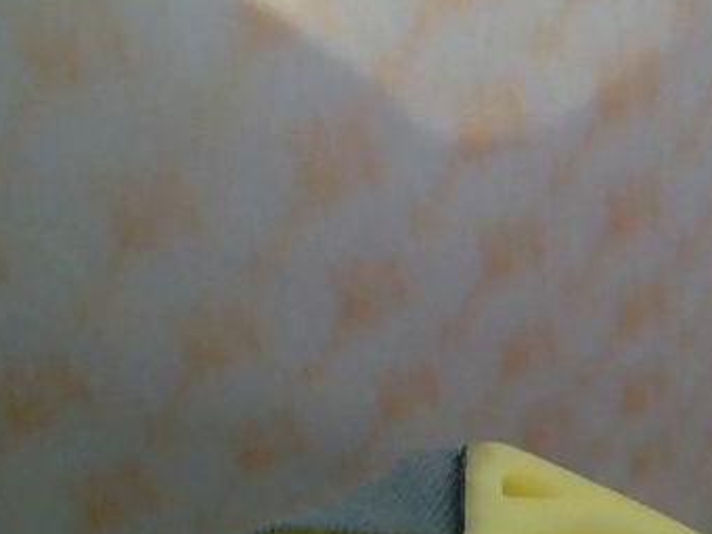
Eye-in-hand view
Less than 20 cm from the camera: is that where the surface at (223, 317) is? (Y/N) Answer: N
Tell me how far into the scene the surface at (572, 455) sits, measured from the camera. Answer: 66.9 cm
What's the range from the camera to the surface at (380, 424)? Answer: 56.8 cm
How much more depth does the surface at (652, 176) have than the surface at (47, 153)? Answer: 14.1 cm
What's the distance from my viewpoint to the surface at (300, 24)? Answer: 39.1 cm
